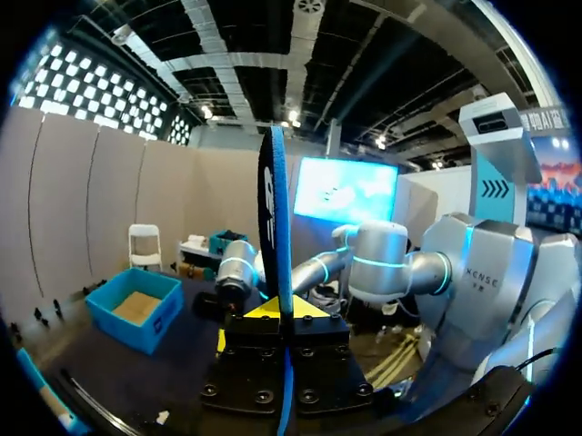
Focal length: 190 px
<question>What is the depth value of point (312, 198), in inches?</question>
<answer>Approx. 80.3 in.</answer>
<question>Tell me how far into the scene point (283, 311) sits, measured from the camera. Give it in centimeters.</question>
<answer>Approx. 9.0 cm.</answer>
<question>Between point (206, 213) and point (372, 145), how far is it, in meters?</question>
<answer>Approx. 6.774 m.</answer>
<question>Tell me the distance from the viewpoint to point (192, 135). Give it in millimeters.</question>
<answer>Approx. 6899 mm.</answer>
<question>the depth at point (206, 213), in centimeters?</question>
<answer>Approx. 251.6 cm.</answer>
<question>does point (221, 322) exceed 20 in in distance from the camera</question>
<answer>Yes.</answer>
